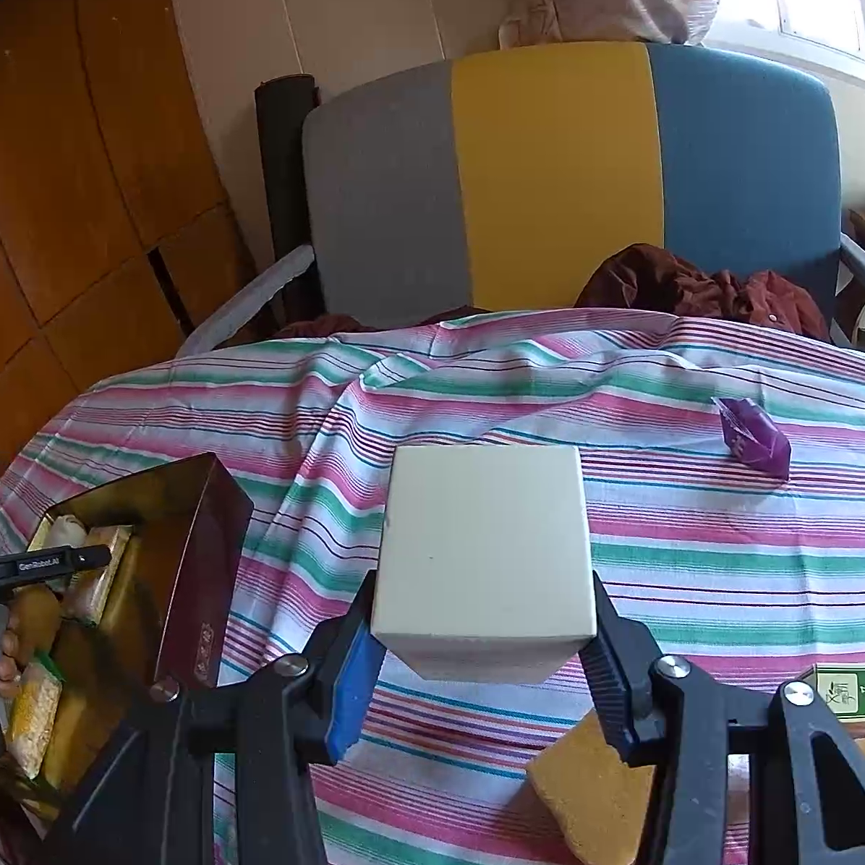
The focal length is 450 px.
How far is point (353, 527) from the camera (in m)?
0.28
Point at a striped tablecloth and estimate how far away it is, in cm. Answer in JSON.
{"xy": [780, 550], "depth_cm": 21.9}
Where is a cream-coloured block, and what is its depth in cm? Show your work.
Position in the image: (484, 557)
Endpoints: (378, 562), (592, 565)
Size in pixels = √((592 − 378)² + (565 − 562)²) = 214 px
Physical size ≈ 4.9 cm
Distance = focal length × physical size / size in pixels = 450 × 4.9 / 214 = 10.3 cm
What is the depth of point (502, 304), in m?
0.86
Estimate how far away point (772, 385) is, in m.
0.29
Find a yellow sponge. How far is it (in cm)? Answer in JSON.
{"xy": [592, 803], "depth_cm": 12.4}
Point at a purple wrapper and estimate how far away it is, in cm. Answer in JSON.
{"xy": [755, 439], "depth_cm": 23.3}
